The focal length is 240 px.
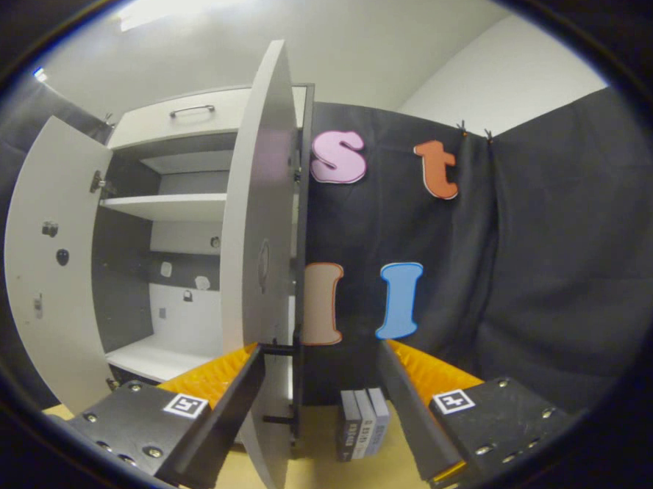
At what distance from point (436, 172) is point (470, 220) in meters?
0.236

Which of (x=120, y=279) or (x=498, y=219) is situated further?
(x=498, y=219)

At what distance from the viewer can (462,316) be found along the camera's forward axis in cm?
72.0

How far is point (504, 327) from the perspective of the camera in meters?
0.608

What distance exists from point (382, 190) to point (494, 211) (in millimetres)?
491

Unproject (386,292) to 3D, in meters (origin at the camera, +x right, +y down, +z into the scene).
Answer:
(0.195, 0.177, 0.727)

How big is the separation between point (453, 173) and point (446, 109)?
3.007 ft

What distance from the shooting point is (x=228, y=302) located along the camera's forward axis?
138 mm

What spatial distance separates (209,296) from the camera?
2.167 feet

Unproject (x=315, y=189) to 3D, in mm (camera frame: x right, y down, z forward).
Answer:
(-35, -197, 711)

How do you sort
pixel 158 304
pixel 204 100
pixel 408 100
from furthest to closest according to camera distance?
pixel 408 100 → pixel 158 304 → pixel 204 100

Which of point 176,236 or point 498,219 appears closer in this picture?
point 176,236

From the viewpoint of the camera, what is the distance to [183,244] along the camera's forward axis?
2.150 feet

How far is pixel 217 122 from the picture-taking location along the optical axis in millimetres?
383

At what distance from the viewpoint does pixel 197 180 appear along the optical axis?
2.110 ft

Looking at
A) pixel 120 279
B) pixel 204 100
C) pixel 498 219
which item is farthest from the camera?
pixel 498 219

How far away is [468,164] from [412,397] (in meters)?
0.981

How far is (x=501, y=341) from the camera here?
601 millimetres

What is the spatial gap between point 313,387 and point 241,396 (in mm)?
781

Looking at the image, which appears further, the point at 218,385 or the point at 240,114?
the point at 240,114

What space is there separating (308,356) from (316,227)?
1.584 ft

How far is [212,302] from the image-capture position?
660 mm

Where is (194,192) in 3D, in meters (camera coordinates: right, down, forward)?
(-0.419, -0.192, 0.643)
